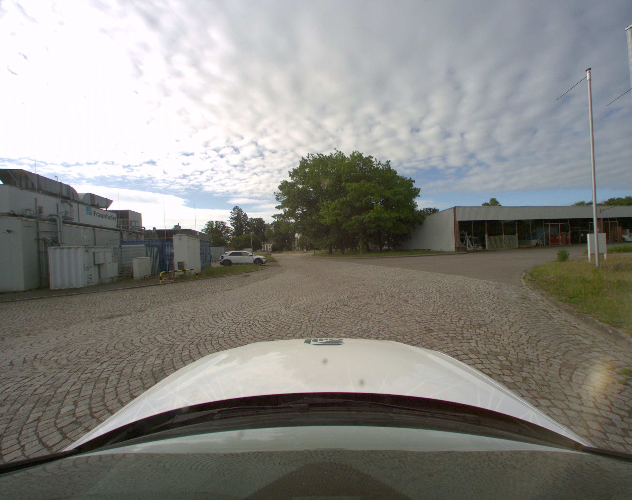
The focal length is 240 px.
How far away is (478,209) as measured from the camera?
29.7 m

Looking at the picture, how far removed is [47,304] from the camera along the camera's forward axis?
8747 millimetres

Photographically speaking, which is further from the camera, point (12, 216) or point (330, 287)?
point (12, 216)

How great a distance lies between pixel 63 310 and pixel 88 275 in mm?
5379

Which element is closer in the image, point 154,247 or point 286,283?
point 286,283

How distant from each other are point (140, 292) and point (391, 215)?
24.0m

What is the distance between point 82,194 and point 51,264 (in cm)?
761

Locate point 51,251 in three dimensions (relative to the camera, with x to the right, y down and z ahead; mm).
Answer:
(-12996, 125, 11421)

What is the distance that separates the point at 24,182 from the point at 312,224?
31686mm

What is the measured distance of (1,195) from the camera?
36.3ft

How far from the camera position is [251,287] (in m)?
10.2

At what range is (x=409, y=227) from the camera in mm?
38026

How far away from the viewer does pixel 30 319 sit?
22.5 ft

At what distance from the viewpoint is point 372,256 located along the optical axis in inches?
1154

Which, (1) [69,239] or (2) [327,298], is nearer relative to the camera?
(2) [327,298]

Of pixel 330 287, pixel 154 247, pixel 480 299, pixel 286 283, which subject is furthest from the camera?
pixel 154 247

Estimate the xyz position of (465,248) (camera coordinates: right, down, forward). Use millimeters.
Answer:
(17082, 34, 27841)

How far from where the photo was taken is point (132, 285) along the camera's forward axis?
478 inches

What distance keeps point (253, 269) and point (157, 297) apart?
9.07 metres

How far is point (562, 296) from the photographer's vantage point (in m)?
5.63

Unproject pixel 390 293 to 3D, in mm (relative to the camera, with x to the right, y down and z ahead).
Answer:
(2150, 1350, 7289)

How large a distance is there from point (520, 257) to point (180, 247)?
75.8 feet

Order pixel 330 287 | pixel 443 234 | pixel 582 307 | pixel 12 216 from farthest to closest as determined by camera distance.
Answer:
1. pixel 443 234
2. pixel 12 216
3. pixel 330 287
4. pixel 582 307
